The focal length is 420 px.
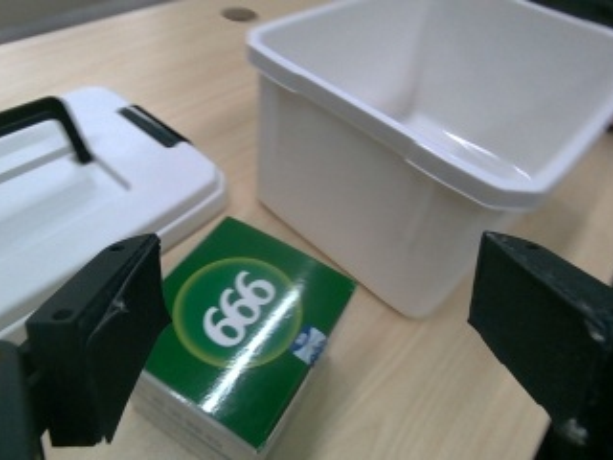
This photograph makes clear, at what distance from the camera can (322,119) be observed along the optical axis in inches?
8.74

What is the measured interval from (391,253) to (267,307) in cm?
9.5

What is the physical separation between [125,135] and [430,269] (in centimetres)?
24.3

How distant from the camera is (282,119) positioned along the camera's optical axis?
0.802ft

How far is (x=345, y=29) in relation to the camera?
30.1cm

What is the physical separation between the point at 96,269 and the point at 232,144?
298mm

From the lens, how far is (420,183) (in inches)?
7.82

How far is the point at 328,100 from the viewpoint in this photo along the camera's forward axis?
0.677ft

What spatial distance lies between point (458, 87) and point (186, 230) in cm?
26.4

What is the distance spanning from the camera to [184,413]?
0.506 feet

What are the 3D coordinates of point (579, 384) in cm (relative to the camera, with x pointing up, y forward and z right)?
(-2.5, 7.0, 4.4)

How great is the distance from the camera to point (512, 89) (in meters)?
0.345

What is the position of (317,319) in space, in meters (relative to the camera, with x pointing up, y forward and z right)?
(-0.038, 0.178, 0.004)

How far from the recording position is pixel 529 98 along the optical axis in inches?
13.37

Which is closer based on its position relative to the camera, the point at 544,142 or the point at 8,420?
the point at 8,420

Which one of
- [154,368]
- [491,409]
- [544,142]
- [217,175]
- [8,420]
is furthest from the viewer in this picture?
[544,142]

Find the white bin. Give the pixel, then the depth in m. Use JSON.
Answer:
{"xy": [447, 115], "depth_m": 0.388}

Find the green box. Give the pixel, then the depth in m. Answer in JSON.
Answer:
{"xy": [246, 324], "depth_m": 0.170}

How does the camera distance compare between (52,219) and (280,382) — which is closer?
(280,382)
